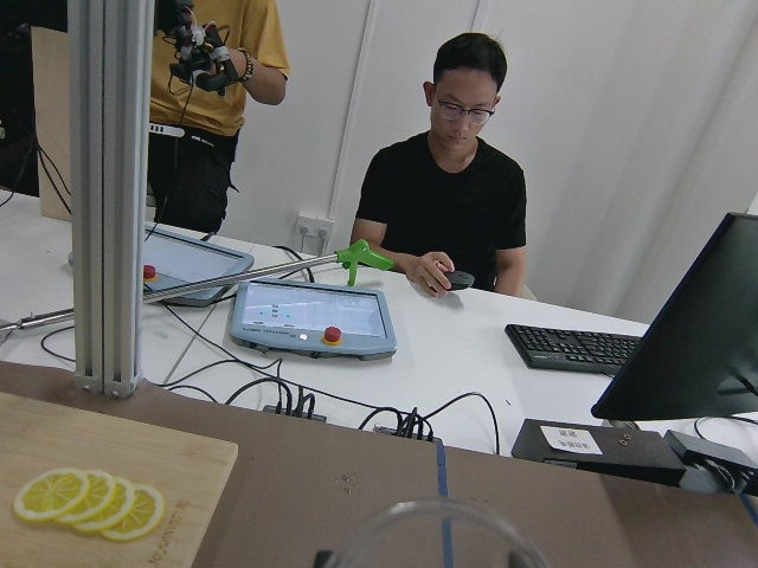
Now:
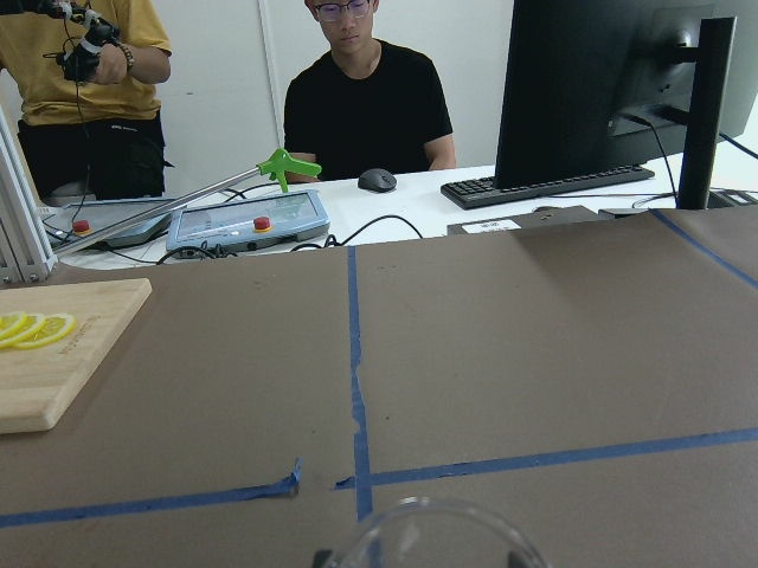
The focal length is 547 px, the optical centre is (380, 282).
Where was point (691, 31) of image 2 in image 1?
out of view
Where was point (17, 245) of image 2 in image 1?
[110, 361]
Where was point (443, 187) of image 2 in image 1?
[509, 327]
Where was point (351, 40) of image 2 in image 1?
[457, 141]
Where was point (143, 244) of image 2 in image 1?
[203, 308]
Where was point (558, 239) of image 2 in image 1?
[650, 510]
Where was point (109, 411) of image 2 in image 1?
out of view
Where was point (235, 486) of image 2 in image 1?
out of view
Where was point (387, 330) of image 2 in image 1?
out of view
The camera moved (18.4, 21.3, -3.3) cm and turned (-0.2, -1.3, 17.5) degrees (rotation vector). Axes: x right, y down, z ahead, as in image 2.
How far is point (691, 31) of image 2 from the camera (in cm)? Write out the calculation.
In image 1: out of view, so can't triangulate
Depth ≈ 75.6 cm
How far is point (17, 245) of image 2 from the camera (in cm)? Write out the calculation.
In image 1: (110, 361)
Lens distortion: small
Corrected for the turn = (110, 361) rotated by (0.2, 1.3, -17.5) degrees = (161, 433)
Shift in y = 433 − 245 = 188 px
Pixels from centre = 433 − 282 = 151 px
Depth = (focal length × move down − pixels from centre × move ahead) ÷ shift = (547 × 21.3 − 151 × (-3.3)) ÷ 188 = (11651.1 − (-498.3)) ÷ 188 = 12149.4 ÷ 188 = 64.6 cm
